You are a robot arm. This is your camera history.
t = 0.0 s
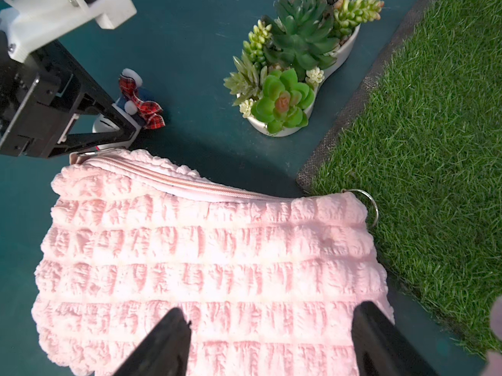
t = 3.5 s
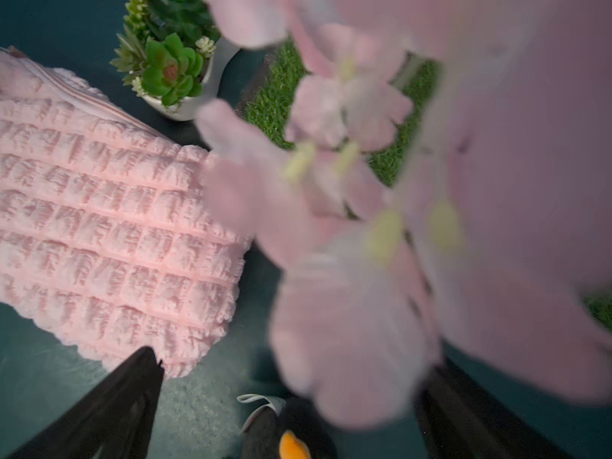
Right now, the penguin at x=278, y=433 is 11.0 cm from the gripper tips.
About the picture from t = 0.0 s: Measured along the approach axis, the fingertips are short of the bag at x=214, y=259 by 9.6 cm.
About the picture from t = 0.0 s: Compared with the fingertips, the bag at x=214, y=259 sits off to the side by 4.4 cm to the left.
